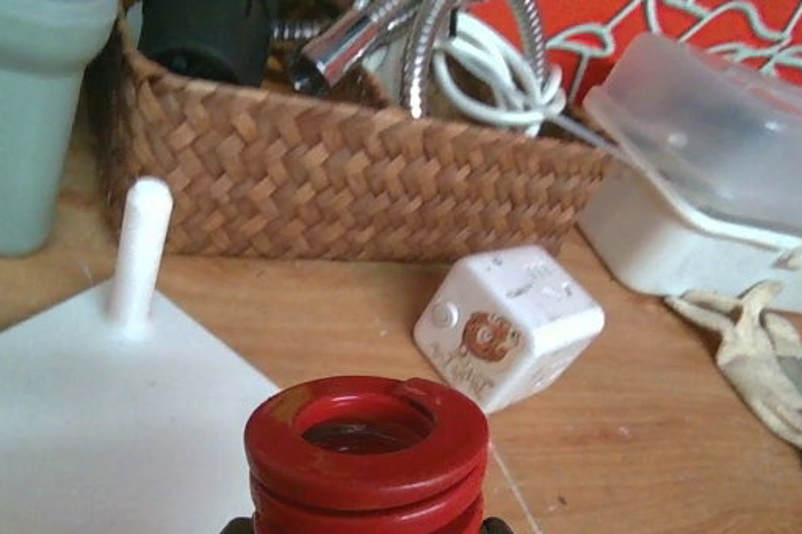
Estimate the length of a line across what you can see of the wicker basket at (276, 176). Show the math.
Actual size ≈ 8.8 cm
Edges: (309, 256), (358, 78)
Apparent size = √((358 − 309)² + (256 − 78)²) = 185 px
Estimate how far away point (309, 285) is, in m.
0.303
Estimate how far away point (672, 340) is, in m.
0.410
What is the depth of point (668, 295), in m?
0.437
